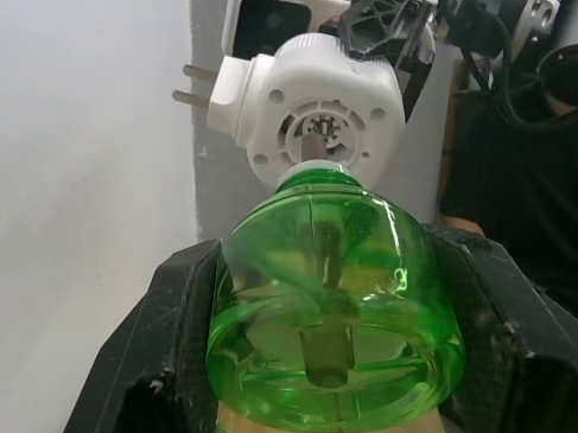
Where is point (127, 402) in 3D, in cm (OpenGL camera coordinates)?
(-2.1, -2.4, -6.1)

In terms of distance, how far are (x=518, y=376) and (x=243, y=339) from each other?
4.1 centimetres

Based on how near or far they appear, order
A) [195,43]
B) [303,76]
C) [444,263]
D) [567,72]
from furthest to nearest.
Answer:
[195,43], [567,72], [303,76], [444,263]

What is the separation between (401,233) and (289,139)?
0.090m

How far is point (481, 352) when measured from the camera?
0.072m

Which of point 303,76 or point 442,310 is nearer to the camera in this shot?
point 442,310

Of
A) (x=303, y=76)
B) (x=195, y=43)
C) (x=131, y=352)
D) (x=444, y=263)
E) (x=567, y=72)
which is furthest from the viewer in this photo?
(x=195, y=43)

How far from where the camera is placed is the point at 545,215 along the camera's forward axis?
912 millimetres

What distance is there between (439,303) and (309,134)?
0.102 m

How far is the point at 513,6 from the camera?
0.284 metres

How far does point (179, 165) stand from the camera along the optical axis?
25.96 inches

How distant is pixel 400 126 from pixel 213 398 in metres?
0.115

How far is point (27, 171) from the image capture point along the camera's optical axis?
0.318 meters

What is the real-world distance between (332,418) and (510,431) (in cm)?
3.2

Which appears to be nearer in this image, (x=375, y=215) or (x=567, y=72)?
(x=375, y=215)

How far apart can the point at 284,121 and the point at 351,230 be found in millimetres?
88

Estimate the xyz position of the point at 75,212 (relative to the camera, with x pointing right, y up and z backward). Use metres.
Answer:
(-0.175, 0.003, -0.382)

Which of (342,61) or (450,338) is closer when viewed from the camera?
(450,338)

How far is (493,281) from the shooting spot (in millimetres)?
73

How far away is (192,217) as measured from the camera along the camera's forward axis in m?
0.733

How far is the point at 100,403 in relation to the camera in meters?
0.060

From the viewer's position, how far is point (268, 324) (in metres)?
0.075

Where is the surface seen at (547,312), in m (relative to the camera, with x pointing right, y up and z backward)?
(0.038, -0.014, -0.068)
